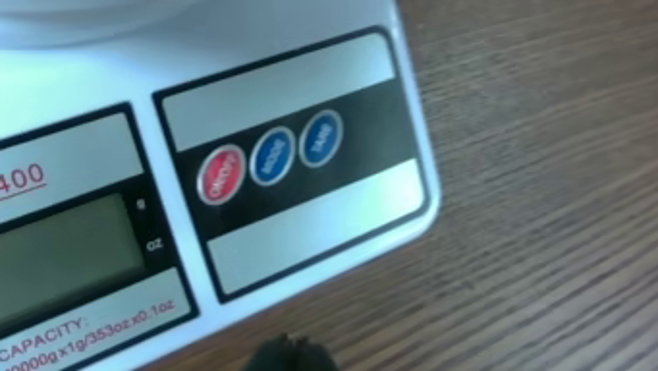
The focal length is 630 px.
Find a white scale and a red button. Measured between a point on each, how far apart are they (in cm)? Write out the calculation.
White scale: pixel (43, 207), depth ≈ 13.9 cm
Red button: pixel (224, 169), depth ≈ 15.6 cm
Difference in the image plane ≈ 3.9 cm
Depth difference = 15.6 − 13.9 = 1.7 cm
Total distance = √(difference in the image plane² + depth difference²) = √(3.9² + 1.7²) = 4.3 cm
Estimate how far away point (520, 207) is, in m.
0.214
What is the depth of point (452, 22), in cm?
20.7
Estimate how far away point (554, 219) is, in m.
0.219
